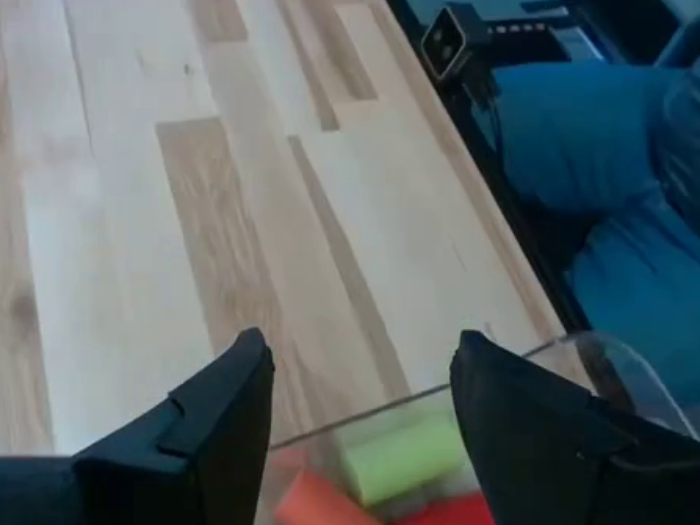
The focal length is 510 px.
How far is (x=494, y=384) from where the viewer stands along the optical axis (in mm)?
86

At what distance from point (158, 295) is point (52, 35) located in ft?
0.731

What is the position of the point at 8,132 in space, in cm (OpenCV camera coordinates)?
(-22.1, -8.4, 31.1)

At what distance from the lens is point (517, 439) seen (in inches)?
3.12

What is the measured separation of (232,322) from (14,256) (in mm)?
131

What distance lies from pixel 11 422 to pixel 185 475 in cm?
24.7

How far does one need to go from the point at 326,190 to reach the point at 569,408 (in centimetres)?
29.7

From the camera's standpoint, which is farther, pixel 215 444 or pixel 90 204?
pixel 90 204

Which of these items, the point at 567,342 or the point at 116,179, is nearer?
the point at 116,179

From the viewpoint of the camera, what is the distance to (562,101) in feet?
2.560

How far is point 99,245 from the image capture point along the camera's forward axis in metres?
0.294

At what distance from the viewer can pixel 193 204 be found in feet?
1.063

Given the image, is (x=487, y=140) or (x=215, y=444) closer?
(x=215, y=444)

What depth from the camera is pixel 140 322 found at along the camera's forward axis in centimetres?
28.0

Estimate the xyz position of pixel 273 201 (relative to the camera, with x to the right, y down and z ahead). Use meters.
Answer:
(-0.053, -0.041, 0.341)

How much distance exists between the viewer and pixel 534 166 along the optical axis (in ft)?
2.553

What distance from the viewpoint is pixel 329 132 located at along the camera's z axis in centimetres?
38.2
